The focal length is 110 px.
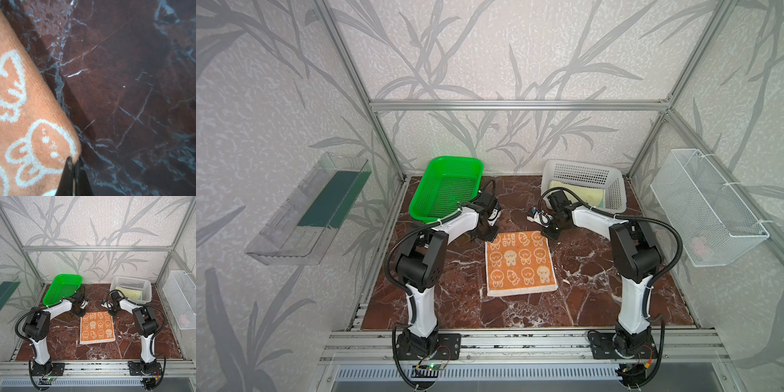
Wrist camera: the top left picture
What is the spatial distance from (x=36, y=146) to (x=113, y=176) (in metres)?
0.080

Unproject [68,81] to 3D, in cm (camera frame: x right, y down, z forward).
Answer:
(-2.9, -1.5, 10.2)

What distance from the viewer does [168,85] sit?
12.5cm

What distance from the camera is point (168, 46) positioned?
0.406 feet

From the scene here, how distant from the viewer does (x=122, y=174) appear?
117 mm

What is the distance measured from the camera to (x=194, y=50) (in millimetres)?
130

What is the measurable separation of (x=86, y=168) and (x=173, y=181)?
0.088 meters

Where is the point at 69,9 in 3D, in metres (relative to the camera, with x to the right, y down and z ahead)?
(-0.027, -0.078, 0.100)

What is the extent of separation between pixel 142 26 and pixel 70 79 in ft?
0.271

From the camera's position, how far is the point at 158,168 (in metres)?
0.125

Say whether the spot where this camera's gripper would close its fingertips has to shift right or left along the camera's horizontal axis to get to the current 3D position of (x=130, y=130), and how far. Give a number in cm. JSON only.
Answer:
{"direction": "right", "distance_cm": 5.3}

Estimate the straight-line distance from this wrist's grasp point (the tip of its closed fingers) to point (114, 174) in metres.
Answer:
0.049

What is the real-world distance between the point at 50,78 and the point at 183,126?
0.450 ft

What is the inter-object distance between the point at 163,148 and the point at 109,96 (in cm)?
7.2

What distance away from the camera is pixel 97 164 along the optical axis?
0.110 metres

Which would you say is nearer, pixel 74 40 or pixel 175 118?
pixel 74 40

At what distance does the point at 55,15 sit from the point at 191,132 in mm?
168

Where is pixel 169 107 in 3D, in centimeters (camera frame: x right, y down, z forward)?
(6.6, 0.8, 12.6)

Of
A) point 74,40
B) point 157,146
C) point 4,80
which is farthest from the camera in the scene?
point 157,146

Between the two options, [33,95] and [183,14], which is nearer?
[33,95]

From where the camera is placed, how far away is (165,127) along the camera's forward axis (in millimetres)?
126

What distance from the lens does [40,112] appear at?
87mm

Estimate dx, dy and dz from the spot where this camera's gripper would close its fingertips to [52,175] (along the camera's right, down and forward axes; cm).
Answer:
(-1.9, 1.6, 0.4)

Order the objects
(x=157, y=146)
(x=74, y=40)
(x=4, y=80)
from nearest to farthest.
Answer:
(x=4, y=80) < (x=74, y=40) < (x=157, y=146)

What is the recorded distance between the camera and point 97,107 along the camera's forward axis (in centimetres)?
10.9

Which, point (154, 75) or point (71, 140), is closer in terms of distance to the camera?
point (71, 140)

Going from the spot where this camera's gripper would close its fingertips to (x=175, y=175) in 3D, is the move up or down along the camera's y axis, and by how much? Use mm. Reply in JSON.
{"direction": "down", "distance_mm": 20}
